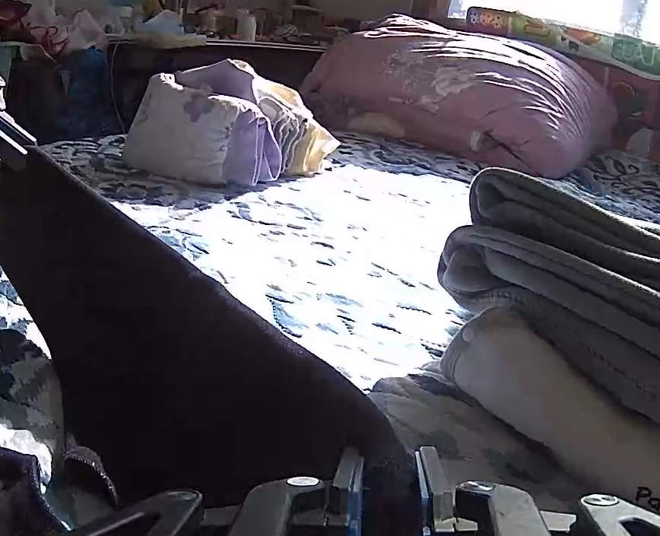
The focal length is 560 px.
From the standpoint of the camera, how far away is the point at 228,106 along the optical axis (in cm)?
79.4

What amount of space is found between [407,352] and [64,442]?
0.817ft

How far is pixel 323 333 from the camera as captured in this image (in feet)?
1.407

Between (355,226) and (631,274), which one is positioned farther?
(355,226)

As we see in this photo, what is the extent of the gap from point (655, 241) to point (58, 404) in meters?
0.380

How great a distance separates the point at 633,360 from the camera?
0.282 meters

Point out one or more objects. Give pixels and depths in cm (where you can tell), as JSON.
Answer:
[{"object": "purple pillow", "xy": [463, 92], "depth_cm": 122.0}, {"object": "dark garment", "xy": [166, 344]}]

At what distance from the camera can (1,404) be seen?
0.300 metres

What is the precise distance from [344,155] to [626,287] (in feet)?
2.869

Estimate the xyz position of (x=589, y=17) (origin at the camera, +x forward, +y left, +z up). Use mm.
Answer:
(1497, -772, 795)

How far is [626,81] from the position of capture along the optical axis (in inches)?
56.67

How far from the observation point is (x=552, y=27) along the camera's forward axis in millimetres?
1550

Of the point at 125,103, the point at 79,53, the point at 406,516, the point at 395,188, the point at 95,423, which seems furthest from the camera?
the point at 125,103

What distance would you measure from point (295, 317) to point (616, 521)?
37.9cm

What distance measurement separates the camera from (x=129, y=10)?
5.413ft

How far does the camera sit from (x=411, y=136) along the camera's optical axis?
4.267 ft

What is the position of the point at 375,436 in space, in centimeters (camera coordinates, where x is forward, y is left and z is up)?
(15.0, -1.2, -4.6)

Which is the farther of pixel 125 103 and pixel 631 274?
pixel 125 103
